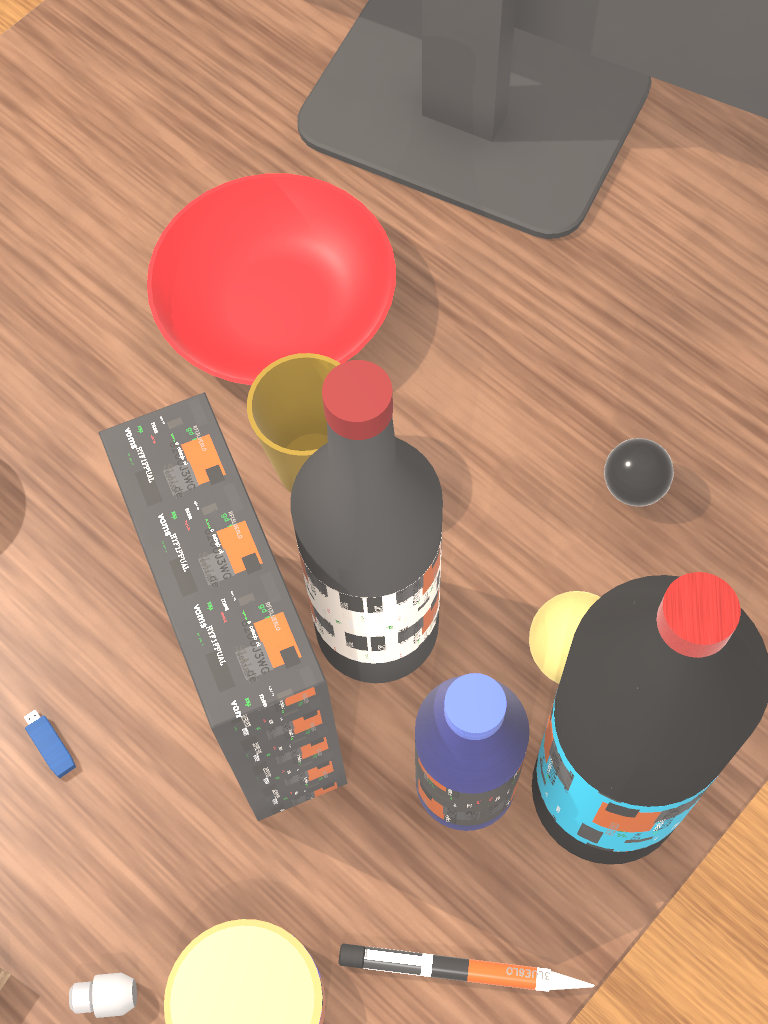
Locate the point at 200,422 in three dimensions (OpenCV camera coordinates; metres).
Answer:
(-0.091, -0.044, 0.716)

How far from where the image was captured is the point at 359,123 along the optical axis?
103.1cm

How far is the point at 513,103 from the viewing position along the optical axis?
103.5 centimetres

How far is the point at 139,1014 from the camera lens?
802 mm

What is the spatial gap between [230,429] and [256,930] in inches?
12.82

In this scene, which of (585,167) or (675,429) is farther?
(585,167)

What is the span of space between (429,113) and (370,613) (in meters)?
0.431

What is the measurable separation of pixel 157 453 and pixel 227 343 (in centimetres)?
27.1

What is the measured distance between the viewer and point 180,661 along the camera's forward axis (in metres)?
0.884

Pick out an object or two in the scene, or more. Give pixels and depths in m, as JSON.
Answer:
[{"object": "plug", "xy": [49, 744], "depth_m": 0.857}, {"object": "bowl", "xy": [270, 275], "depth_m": 0.989}]

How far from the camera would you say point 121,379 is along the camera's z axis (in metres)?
0.963

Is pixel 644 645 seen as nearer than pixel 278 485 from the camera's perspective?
Yes

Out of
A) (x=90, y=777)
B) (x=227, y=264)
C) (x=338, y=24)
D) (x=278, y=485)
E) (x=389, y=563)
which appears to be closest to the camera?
(x=389, y=563)

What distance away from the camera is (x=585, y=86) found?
1.039m

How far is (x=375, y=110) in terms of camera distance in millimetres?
1035

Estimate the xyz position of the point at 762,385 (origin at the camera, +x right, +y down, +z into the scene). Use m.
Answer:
(0.249, -0.083, 0.950)

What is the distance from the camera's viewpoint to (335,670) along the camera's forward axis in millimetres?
879

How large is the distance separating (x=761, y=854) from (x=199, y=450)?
48.41 inches
